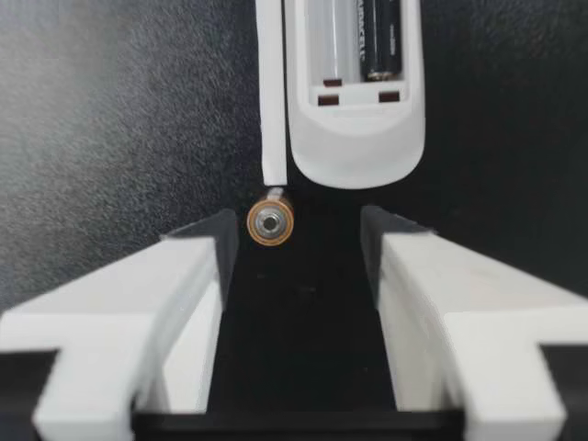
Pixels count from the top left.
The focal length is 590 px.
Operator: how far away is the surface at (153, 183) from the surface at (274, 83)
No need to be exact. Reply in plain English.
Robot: The distance from the surface at (274, 83) to the surface at (153, 183) is 0.06 metres.
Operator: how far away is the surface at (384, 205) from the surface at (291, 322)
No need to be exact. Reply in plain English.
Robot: The distance from the surface at (291, 322) to the surface at (384, 205) is 0.06 metres.
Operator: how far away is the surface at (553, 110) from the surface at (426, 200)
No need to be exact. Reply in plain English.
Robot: The distance from the surface at (426, 200) to the surface at (553, 110) is 0.06 metres.
